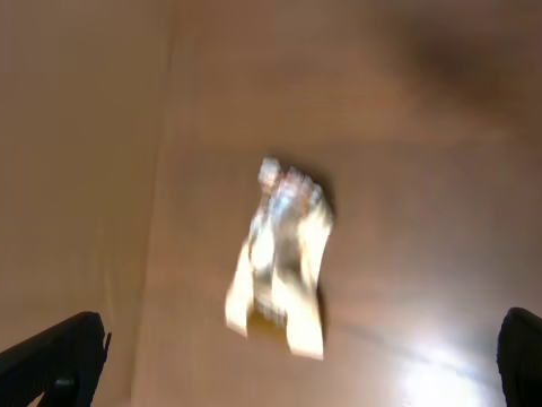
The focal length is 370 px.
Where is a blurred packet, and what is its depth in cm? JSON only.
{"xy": [281, 266], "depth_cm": 44.7}
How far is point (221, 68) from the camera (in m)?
0.571
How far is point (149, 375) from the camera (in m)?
0.587
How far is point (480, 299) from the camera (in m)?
0.392
